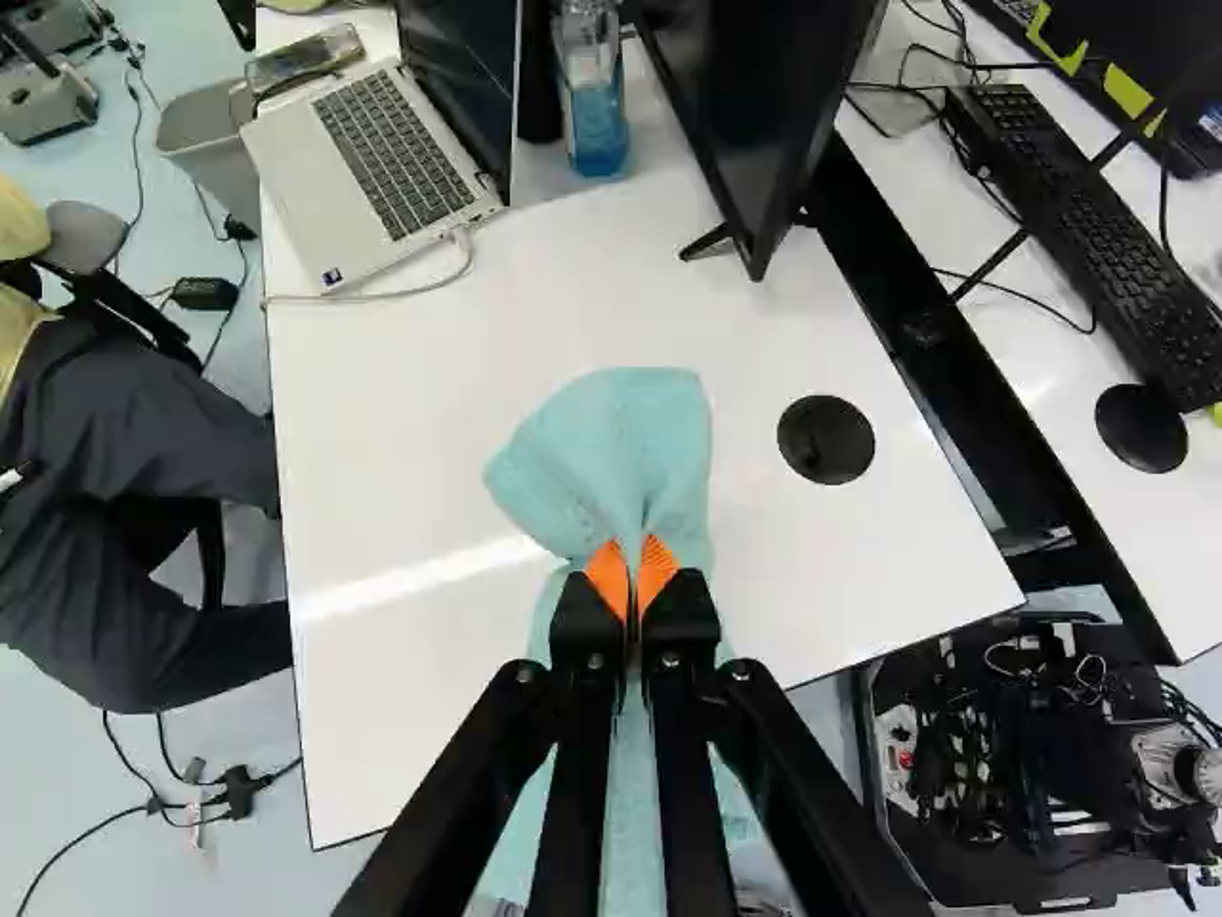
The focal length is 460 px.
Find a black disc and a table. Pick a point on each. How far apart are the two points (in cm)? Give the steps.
Black disc: at (829, 438), depth ≈ 42.5 cm
Table: at (419, 438), depth ≈ 43.5 cm
Difference in the image plane ≈ 38.7 cm
Depth difference = 43.5 - 42.5 = 1.0 cm
Total distance = sqrt(difference in the image plane^2 + depth difference^2) = sqrt(38.7^2 + 1.0^2) = 38.7 cm
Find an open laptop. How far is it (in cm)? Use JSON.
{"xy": [392, 163], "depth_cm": 53.1}
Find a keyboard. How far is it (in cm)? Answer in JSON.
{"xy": [1089, 247], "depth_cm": 44.7}
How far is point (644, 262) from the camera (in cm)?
49.6
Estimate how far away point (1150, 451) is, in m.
0.41
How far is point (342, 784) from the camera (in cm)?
34.5
